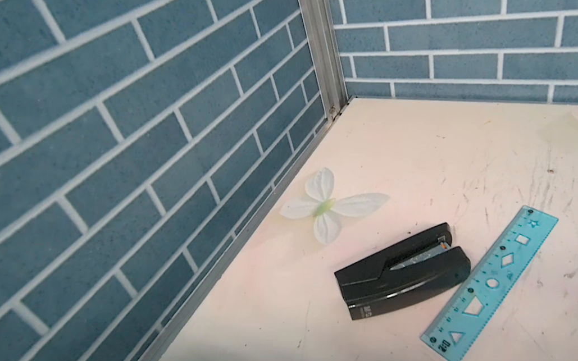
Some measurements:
Check if the surface at (87, 147) is closer to camera than the black stapler at (400, 275).
Answer:
No.
does the blue ruler at (489, 287) sit further than 4 inches away from the lens
Answer:
Yes.
Is the surface at (68, 151) farther from the camera than the surface at (170, 260), or is it the other way around?
Answer:
The surface at (170, 260).
is the surface at (99, 5) closer than 6 inches to the camera
Answer:
No.
Using depth, how far is the black stapler at (400, 275) from the blue ruler at (489, 287) (inches)? Round it.
Answer:
Around 3 inches.
Length of the straight line joining the surface at (119, 81) and the surface at (68, 151) (inches)? Round it.
Answer:
Around 3 inches.
The surface at (498, 35) is it farther from camera than the surface at (223, 311)?
Answer:
Yes.
Measure how far the surface at (170, 260) and the surface at (498, 35) are from each other. Give it in inches. Round it.
Answer:
Around 17 inches.
